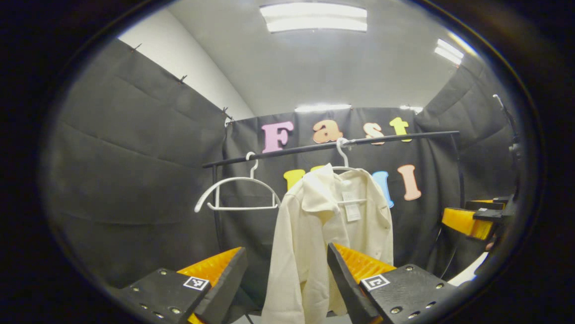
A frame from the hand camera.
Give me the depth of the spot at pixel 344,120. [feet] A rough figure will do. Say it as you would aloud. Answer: four feet
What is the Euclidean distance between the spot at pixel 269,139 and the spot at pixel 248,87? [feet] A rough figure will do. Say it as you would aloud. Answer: four feet
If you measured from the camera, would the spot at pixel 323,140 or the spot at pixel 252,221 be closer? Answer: the spot at pixel 252,221
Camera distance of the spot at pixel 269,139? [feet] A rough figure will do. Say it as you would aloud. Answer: four feet
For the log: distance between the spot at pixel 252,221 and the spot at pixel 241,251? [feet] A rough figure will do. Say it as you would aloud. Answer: three feet
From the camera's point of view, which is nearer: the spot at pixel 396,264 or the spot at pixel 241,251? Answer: the spot at pixel 241,251
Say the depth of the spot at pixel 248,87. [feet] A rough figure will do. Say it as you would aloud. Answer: seven feet
